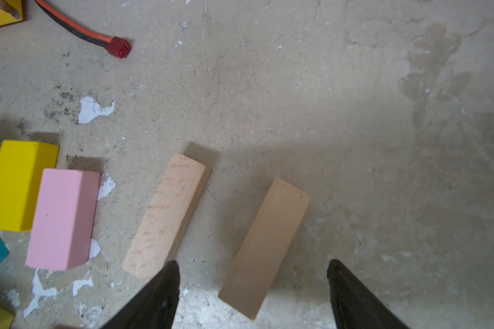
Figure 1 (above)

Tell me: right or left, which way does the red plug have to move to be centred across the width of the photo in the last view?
Right.

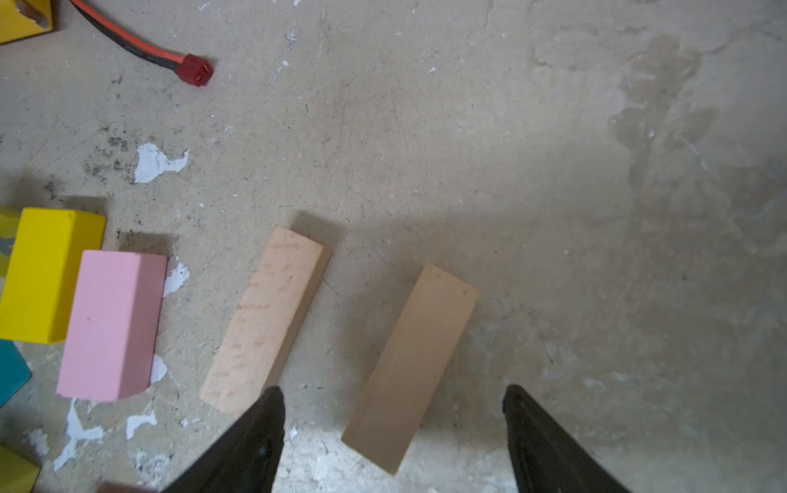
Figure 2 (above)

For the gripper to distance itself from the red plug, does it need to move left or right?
Right.

